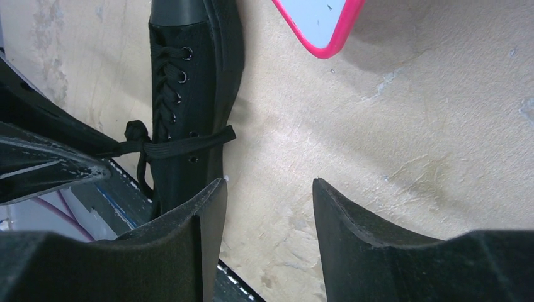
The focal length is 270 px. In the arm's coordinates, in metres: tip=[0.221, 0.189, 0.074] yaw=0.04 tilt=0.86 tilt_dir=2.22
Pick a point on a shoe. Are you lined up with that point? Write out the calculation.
Shoe: at (197, 47)
Going straight down, the gripper lands at: (319, 159)
Gap right in the image ≈ -0.076 m
Gap up in the image ≈ 0.080 m
Image right, in the arm's axes = (cos(yaw), sin(yaw)) = (cos(0.04), sin(0.04)) = (0.999, 0.040)
Image up, in the arm's axes = (-sin(yaw), cos(yaw)) = (-0.040, 0.999)
Move = gap right · image right + gap up · image up = -0.076 · (0.999, 0.040) + 0.080 · (-0.040, 0.999) = (-0.079, 0.077) m
New position = tip + move = (0.221, 0.189) + (-0.079, 0.077) = (0.142, 0.266) m
Distance to move = √((-0.079)² + 0.077²) = 0.110 m
Lined up (within 0.02 m)? 0.110 ≥ 0.02, so no
